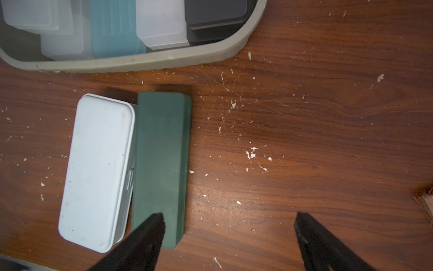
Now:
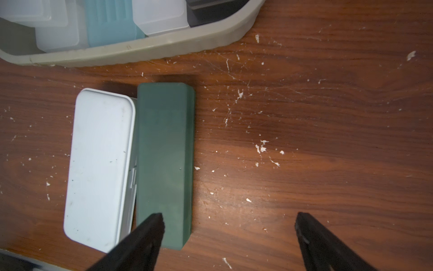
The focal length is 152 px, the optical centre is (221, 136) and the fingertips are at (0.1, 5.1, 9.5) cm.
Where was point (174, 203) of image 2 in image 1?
[169, 204]
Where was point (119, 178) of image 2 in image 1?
[116, 179]
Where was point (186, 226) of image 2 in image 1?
[179, 226]
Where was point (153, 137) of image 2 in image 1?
[151, 142]
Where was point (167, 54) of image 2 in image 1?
[167, 66]
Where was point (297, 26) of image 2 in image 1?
[284, 47]
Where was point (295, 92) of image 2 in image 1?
[283, 105]
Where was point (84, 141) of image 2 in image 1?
[83, 144]
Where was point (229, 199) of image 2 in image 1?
[221, 201]
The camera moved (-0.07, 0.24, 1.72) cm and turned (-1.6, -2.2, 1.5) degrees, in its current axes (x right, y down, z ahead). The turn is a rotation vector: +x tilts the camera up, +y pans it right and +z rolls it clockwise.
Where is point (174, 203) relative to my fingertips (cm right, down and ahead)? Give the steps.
Match in image 1: (169, 204)
Lens distortion: small
With the camera's turn undone = (169, 204) rotated by (1.6, 2.2, -1.5) degrees = (178, 199)
Parallax in x = 178 - 174 = 4 px, too small to triangulate
Depth by eye ~ 19.1 cm
Right of the camera ~ -6.0 cm
Down from the camera ~ 7.9 cm
From the fingertips = (right, down, depth) - fingertips = (-6.0, 7.9, 19.1) - (0.1, 5.1, 9.5) = (-6.1, 2.8, 9.6) cm
Would the fingertips close on that exact spot? no
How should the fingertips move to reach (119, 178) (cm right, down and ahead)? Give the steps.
Match in image 1: (116, 179)
Lens distortion: small
With the camera's turn undone = (116, 179) rotated by (1.6, 2.2, -1.5) degrees = (126, 176)
Parallax in x = 126 - 119 = 7 px, too small to triangulate
Depth by eye ~ 19.9 cm
Right of the camera ~ -13.5 cm
Down from the camera ~ 5.1 cm
From the fingertips = (right, down, depth) - fingertips = (-13.5, 5.1, 19.9) - (0.1, 5.1, 9.5) = (-13.6, 0.0, 10.4) cm
Would the fingertips close on that exact spot? no
